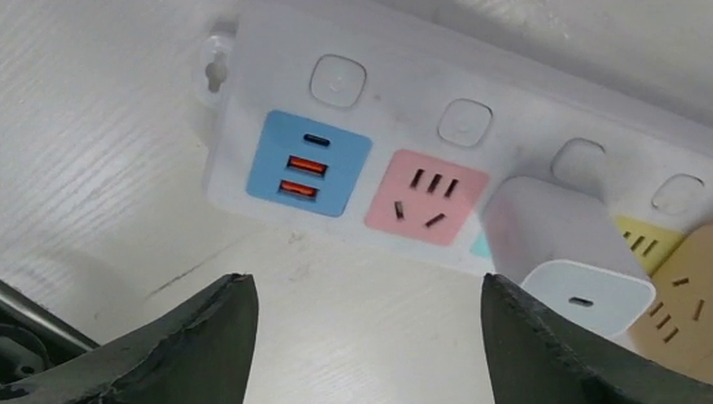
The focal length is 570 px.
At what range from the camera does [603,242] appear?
17.0 centimetres

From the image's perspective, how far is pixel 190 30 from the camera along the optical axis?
0.19 meters

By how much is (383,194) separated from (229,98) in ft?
0.20

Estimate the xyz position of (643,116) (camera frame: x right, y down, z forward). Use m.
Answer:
(0.098, -0.029, 0.188)

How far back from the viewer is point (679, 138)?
186 mm

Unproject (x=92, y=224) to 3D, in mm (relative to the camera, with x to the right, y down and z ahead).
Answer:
(-109, 9, 237)

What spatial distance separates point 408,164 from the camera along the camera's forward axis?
187mm

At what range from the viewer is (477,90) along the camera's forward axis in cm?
17.2

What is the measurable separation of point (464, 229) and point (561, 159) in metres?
0.04

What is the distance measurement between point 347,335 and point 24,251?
150 mm

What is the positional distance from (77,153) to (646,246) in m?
0.22

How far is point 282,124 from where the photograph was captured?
17.7cm

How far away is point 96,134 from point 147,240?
52 millimetres

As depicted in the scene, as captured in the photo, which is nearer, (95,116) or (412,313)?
(95,116)

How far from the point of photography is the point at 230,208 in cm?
19.5

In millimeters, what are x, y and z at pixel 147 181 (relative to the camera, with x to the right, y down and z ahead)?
(-82, -8, 225)

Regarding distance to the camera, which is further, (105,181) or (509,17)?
(105,181)

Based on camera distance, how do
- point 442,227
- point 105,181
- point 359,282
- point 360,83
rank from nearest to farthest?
point 360,83 < point 442,227 < point 105,181 < point 359,282

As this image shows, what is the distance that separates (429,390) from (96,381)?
0.25 m

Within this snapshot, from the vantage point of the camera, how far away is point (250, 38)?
16.3 centimetres

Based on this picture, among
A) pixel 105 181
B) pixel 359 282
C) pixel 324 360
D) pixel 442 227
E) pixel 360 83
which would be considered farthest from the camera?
pixel 324 360

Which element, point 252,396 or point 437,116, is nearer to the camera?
point 437,116

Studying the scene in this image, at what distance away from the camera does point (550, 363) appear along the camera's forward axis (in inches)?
3.47
